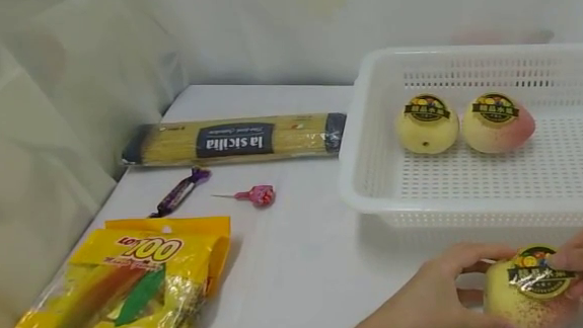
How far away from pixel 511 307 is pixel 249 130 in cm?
40.4

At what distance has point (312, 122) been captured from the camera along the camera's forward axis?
0.635m

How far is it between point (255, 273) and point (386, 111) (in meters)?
0.256

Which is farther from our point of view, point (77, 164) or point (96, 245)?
point (77, 164)

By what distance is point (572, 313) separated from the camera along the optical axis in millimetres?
375

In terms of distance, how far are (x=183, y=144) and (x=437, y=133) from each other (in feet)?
1.062

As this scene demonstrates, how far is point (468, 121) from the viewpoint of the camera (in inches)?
20.78

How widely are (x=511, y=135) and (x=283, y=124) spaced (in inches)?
11.44

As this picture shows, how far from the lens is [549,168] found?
527mm

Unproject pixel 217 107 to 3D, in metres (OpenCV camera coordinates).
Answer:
(-0.232, -0.209, 1.691)

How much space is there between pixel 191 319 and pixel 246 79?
44.2 centimetres

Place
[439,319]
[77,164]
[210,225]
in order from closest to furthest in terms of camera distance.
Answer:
[439,319], [210,225], [77,164]

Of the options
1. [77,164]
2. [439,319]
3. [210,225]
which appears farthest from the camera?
[77,164]

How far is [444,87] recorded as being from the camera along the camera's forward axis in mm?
599

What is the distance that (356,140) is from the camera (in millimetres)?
499

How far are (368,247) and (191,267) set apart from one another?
17.2 centimetres

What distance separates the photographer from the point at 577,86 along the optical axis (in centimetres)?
54.8

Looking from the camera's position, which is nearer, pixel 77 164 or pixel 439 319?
pixel 439 319

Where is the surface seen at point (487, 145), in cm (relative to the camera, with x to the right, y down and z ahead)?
(22.3, -2.2, 52.1)

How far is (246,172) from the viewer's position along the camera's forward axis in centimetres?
65.5

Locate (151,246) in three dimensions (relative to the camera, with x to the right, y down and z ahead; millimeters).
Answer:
(-129, 86, 535)

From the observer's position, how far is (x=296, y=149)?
62.9cm

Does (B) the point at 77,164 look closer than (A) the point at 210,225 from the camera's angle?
No
